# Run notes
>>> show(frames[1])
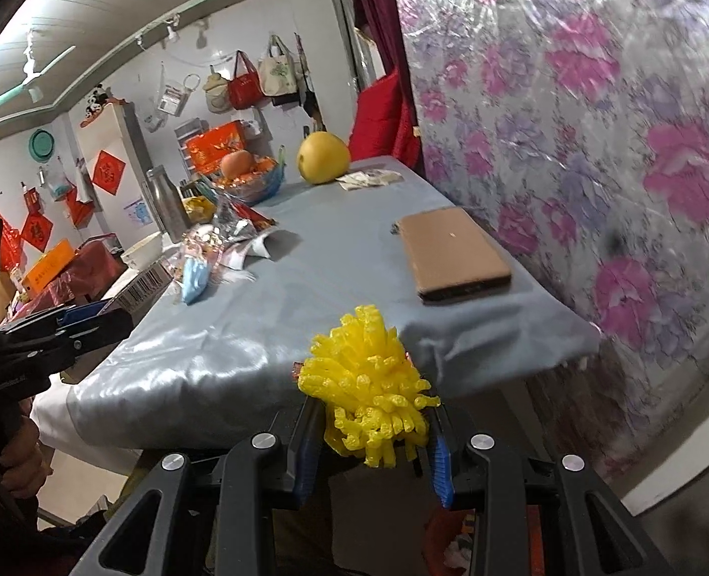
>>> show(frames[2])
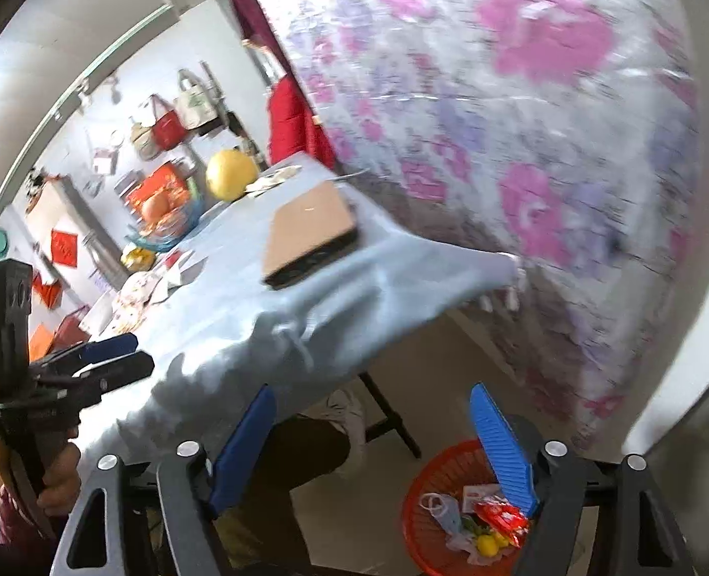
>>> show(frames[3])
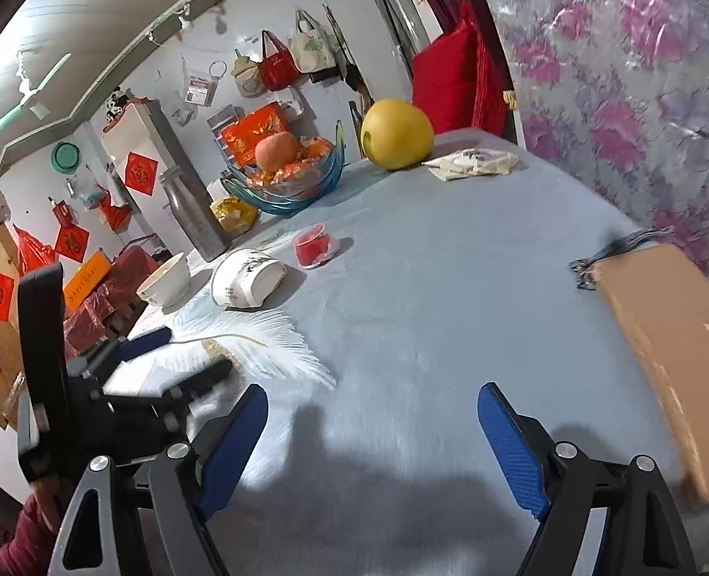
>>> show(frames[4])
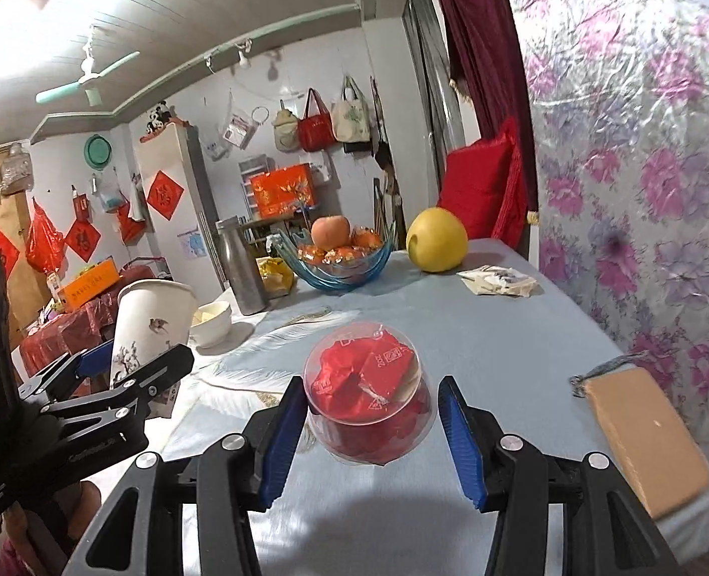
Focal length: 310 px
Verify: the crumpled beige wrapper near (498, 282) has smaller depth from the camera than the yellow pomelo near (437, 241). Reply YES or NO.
YES.
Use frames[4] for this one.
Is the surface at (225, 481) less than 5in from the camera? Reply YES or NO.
YES.
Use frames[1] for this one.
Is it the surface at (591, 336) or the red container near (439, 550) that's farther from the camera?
The red container near (439, 550).
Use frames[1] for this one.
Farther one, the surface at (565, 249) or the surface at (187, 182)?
The surface at (187, 182).
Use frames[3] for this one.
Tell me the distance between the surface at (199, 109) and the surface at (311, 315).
104.0in.
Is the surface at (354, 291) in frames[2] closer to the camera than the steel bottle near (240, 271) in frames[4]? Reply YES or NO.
YES.
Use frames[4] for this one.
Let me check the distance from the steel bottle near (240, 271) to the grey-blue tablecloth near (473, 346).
18.8in.
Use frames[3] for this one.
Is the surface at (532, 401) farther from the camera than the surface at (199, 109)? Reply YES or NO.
NO.
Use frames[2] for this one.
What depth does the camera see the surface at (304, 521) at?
28.3in.
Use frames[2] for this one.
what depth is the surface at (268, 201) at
20.0in.
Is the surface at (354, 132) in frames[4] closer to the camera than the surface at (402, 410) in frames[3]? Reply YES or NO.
NO.
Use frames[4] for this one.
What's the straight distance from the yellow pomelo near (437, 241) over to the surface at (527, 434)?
16.4in.
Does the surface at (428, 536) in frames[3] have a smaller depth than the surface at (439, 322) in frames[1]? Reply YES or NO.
YES.
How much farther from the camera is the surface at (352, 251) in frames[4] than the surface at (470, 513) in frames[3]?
19.8in.
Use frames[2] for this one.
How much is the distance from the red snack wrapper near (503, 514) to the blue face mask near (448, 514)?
3.2in.
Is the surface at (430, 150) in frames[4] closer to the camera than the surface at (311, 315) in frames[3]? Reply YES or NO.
NO.
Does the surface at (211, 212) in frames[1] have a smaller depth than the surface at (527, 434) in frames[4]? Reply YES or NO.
NO.
